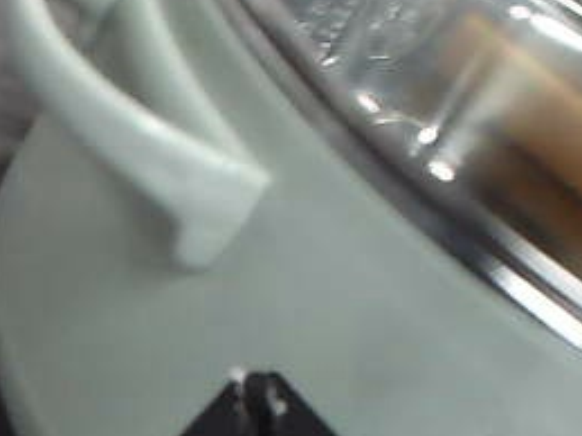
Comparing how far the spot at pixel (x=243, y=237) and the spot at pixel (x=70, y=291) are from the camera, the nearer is the spot at pixel (x=243, y=237).
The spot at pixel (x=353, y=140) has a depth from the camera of 0.17 m.
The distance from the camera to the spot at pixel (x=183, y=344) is 0.20 m.
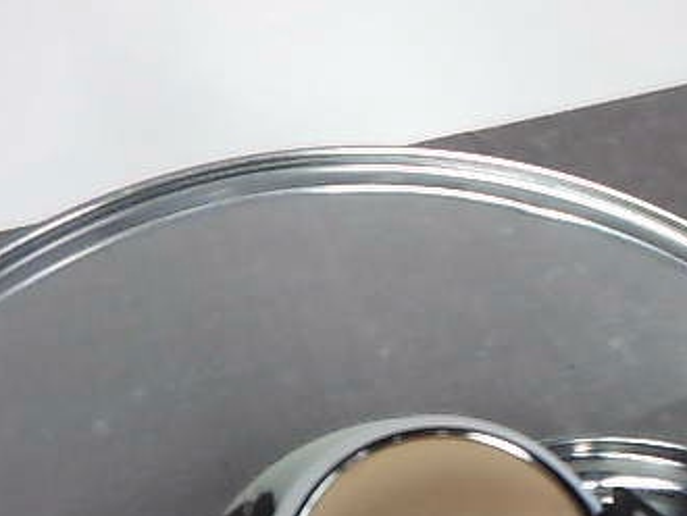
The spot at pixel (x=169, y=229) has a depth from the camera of 0.20 m.
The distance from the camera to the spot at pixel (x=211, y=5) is 0.69 m.
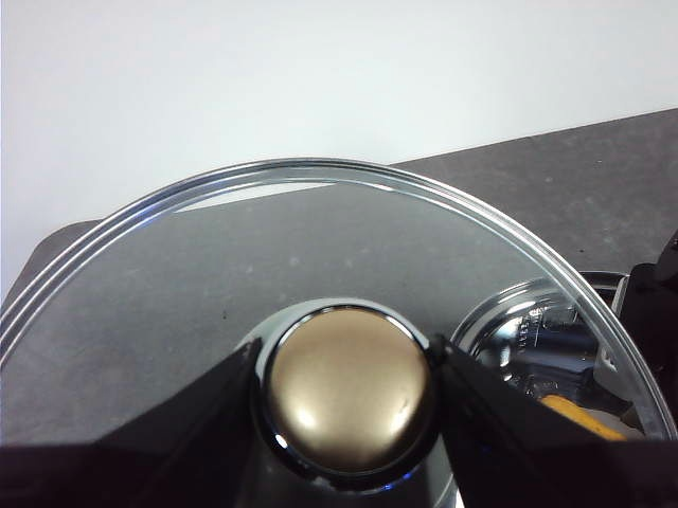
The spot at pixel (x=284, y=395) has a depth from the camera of 0.11 m.
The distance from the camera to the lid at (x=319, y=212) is 0.77 m.
